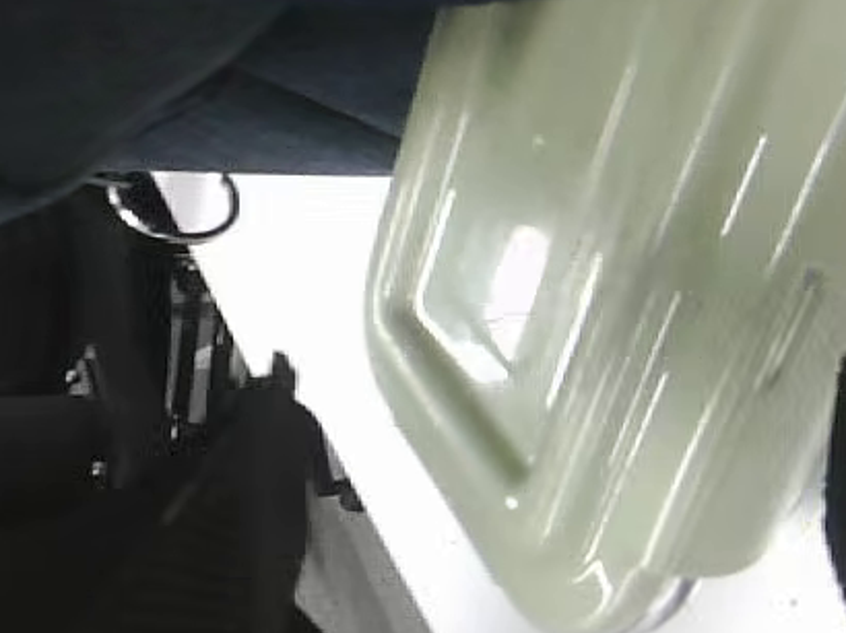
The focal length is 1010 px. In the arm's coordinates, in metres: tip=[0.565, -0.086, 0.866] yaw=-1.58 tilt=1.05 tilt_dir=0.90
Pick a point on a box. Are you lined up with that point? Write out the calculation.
Box: at (696, 215)
Where the gripper would land if it went straight down: (754, 420)
Gap right in the picture ~ -0.003 m
Gap up in the picture ~ 0.028 m
Picture right, in the arm's axes = (cos(yaw), sin(yaw)) = (cos(-1.58), sin(-1.58)) = (-0.009, -1.000)
Picture up, in the arm's axes = (-sin(yaw), cos(yaw)) = (1.000, -0.009)
Move = gap right * picture right + gap up * picture up = -0.003 * (-0.009, -1.000) + 0.028 * (1.000, -0.009) = (0.028, 0.003) m
New position = tip + move = (0.565, -0.086) + (0.028, 0.003) = (0.593, -0.083) m
Length of the move = sqrt(0.028**2 + 0.003**2) = 0.028 m
Lined up (within 0.02 m)? 0.028 >= 0.02, so no
